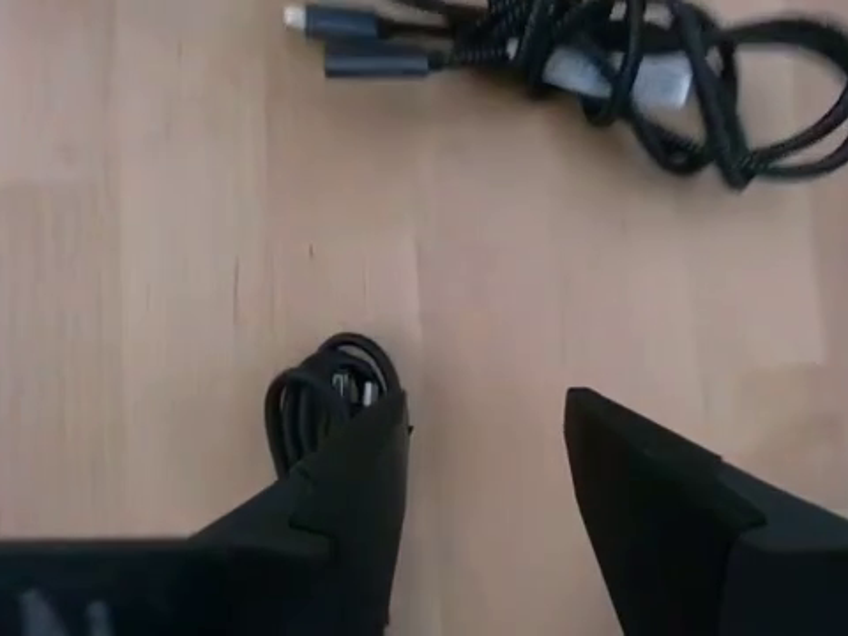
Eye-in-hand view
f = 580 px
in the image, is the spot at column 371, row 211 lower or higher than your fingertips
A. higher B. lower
A
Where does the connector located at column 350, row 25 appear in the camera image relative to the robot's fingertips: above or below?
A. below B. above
B
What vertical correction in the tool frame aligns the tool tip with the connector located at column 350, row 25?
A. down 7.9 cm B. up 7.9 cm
B
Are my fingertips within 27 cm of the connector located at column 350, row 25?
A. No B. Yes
B
